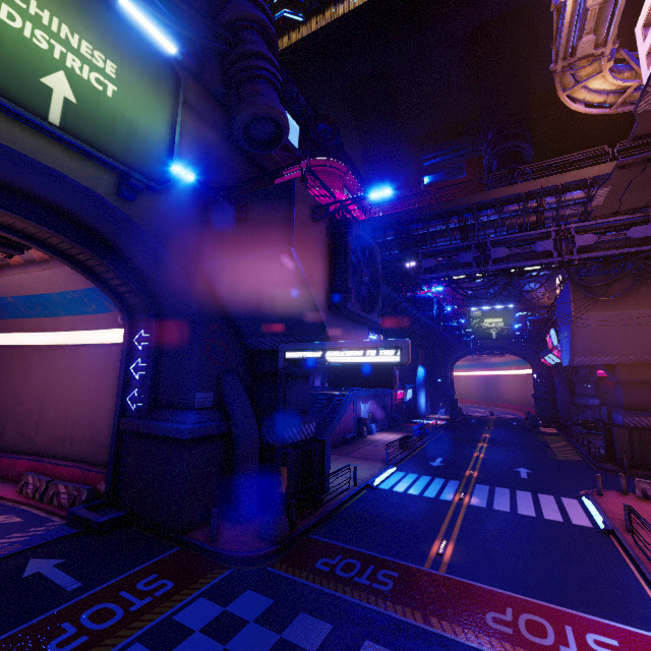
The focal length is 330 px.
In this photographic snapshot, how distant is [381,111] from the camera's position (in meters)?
69.8

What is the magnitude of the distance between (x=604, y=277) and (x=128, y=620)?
31094mm

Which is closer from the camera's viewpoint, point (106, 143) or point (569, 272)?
point (106, 143)

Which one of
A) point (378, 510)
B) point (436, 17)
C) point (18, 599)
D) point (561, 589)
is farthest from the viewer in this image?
point (436, 17)

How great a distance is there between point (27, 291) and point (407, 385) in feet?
159

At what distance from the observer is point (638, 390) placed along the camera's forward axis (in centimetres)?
2434

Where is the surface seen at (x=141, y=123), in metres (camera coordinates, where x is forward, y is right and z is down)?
(11.66, -6.57, -7.23)

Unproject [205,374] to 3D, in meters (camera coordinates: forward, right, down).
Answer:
(14.27, -5.24, 2.16)

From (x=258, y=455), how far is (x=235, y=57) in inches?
708

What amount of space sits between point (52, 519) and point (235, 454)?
26.8 feet

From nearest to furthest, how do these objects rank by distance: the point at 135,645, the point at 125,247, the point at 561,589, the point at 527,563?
1. the point at 135,645
2. the point at 561,589
3. the point at 527,563
4. the point at 125,247

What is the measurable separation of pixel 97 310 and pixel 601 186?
2310cm

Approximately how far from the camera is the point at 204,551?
1134cm

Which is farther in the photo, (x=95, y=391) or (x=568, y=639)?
(x=95, y=391)

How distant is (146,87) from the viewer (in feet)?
39.1

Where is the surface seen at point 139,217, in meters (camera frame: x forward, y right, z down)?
(12.05, -6.87, -4.01)

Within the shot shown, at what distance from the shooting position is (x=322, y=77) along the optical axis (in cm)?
6912

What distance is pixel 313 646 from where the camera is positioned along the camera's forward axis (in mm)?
7492

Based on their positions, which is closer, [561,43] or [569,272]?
[561,43]

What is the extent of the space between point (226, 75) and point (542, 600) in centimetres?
2264

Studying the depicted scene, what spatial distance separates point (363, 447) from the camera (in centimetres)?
2861

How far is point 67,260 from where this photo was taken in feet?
45.9

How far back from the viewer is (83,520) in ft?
42.5
